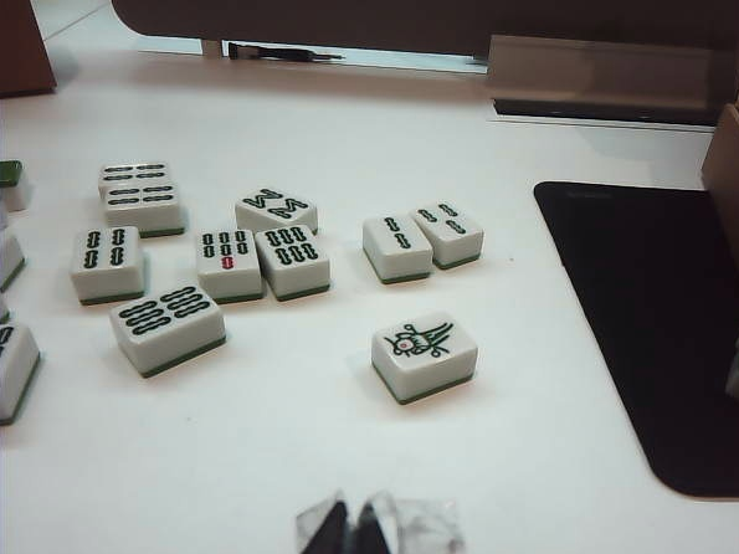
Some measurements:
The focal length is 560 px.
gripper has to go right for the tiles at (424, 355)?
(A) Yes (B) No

(A) Yes

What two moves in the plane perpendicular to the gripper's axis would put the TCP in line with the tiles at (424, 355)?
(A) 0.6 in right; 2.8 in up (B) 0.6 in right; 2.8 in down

(B) 0.6 in right; 2.8 in down

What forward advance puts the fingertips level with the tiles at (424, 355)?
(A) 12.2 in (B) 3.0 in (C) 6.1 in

(C) 6.1 in

